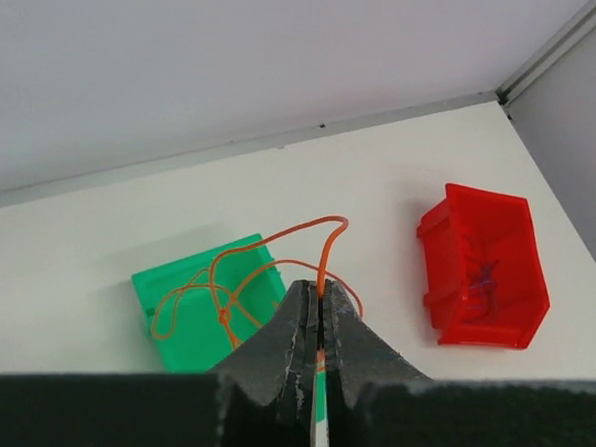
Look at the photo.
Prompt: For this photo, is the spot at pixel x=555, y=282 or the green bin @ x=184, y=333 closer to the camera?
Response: the green bin @ x=184, y=333

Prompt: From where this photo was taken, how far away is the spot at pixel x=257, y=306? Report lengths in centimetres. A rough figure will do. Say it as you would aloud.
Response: forty-eight centimetres

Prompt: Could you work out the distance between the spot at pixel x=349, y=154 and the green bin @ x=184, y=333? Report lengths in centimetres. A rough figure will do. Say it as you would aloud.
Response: thirty-one centimetres

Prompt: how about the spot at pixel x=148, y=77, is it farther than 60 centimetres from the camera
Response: no

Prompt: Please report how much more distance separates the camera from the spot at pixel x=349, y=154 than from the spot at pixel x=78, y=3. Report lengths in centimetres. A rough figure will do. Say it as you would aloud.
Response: twenty-nine centimetres

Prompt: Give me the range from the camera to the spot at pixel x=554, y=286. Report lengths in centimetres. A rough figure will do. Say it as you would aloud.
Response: sixty-four centimetres

